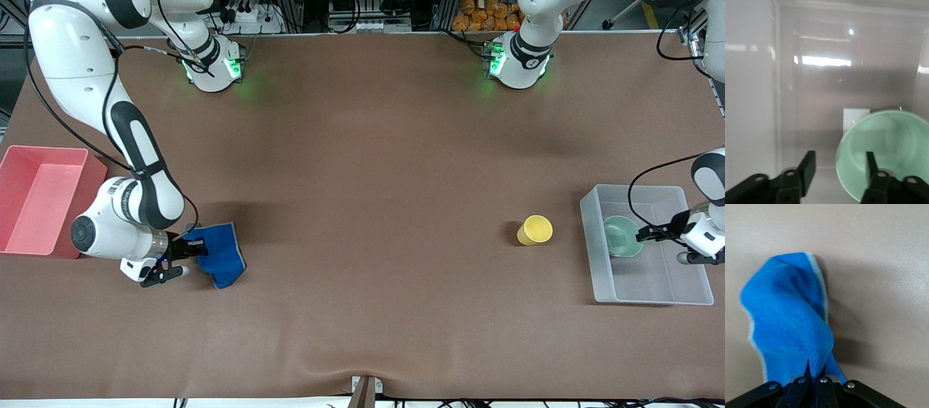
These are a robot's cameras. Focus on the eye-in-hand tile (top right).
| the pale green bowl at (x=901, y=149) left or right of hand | right |
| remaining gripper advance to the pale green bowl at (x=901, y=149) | 7.0 centimetres |
